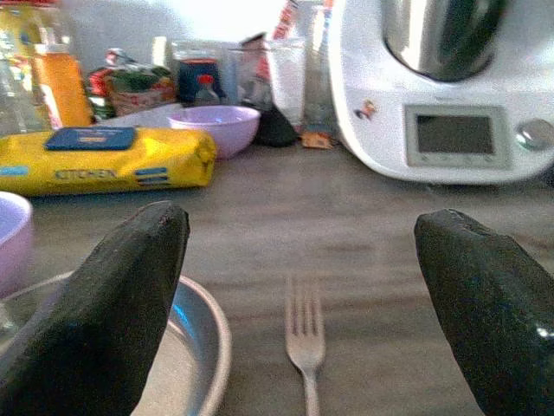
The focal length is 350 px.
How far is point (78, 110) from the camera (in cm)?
50.3
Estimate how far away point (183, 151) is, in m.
0.37
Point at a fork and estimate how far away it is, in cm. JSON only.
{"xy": [305, 342], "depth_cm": 20.5}
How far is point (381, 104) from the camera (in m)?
0.42
